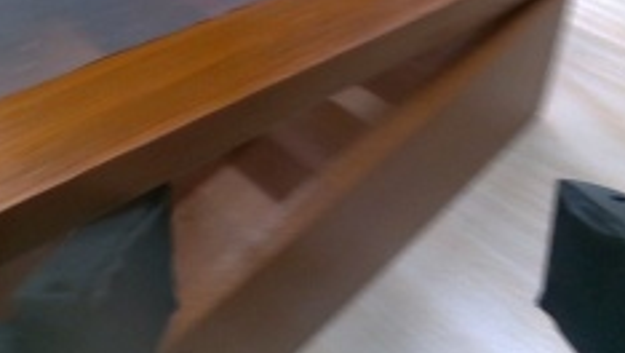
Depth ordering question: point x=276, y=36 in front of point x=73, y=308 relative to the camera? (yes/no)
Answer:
No
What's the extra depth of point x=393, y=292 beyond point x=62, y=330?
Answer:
Around 101 mm
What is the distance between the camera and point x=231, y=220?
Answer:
Around 182 mm
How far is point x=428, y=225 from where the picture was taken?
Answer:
Around 173 mm
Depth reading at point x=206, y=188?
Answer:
Around 189 mm
